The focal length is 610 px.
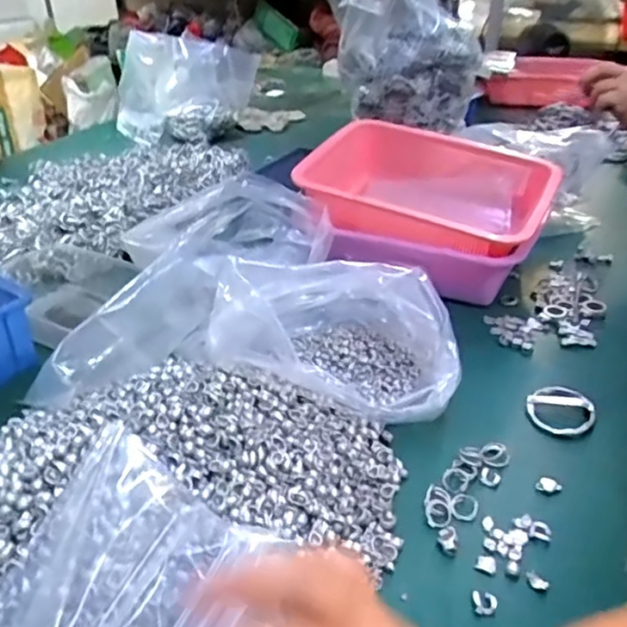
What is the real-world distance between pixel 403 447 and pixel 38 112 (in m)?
2.556

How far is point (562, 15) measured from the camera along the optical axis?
161.1 cm

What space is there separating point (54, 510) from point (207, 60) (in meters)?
1.144

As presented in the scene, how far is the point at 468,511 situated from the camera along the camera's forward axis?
475 mm

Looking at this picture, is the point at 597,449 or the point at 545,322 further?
the point at 545,322

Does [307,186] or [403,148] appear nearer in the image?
[307,186]

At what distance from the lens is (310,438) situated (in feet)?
1.653

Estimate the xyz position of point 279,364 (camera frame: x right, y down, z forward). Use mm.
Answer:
(-31, 46, 550)

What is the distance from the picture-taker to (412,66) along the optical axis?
0.911 meters

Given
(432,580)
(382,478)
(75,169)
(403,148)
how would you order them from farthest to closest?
1. (75,169)
2. (403,148)
3. (382,478)
4. (432,580)

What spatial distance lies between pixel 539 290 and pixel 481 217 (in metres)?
0.132

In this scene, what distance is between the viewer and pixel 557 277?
74.9 centimetres

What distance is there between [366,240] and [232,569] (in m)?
0.519

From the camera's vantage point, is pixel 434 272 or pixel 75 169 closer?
pixel 434 272

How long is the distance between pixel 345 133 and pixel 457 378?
42.1 centimetres

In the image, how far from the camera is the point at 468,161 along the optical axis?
0.798 m

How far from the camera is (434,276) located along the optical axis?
71.0cm

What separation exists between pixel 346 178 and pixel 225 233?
7.61 inches

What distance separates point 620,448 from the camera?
1.732ft

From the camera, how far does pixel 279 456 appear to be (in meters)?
0.485

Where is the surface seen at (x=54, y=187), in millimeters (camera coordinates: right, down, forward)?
(-445, -217, 1049)

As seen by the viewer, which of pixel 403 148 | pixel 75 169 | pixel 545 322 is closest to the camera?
pixel 545 322

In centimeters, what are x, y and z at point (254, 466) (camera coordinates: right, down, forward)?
(-4.6, 12.0, 47.7)
